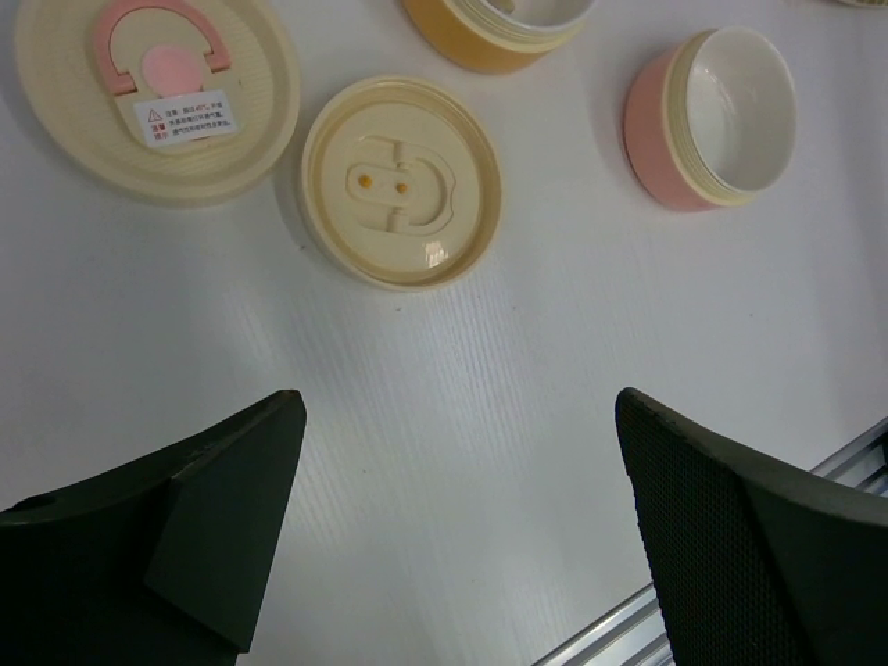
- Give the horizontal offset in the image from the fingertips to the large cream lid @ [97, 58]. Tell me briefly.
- 6.1 inches left.
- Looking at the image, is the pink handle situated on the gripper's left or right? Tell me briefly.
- From what I can see, left.
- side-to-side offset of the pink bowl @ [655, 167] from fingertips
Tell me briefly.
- 5.2 inches right, approximately.
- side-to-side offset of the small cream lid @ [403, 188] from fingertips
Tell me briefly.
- Approximately 1.2 inches left.
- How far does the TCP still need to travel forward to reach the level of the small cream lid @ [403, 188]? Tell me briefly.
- 6.9 inches in the pointing direction.
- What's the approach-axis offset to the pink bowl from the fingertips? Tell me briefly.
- 9.3 inches along the approach axis.
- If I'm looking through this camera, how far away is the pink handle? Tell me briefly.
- Estimated at 9.2 inches.
